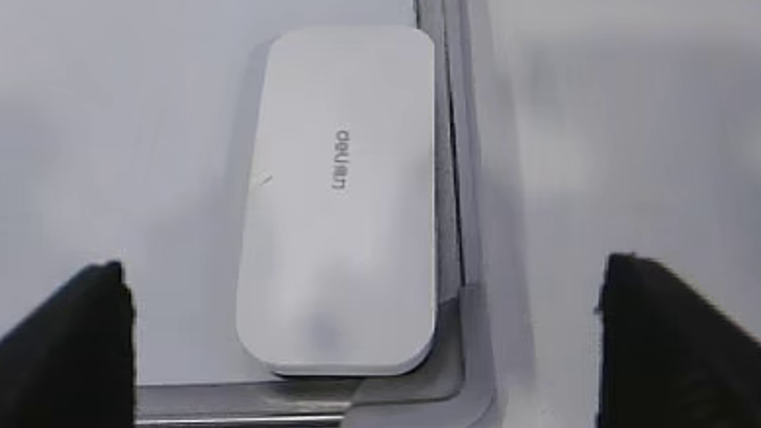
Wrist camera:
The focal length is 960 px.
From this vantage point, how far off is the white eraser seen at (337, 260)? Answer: 0.293 m
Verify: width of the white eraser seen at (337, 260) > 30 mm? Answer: yes
